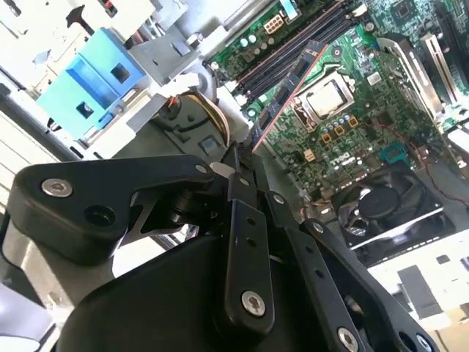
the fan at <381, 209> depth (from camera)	29.7 cm
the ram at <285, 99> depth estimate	16.4 cm
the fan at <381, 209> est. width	8.8 cm
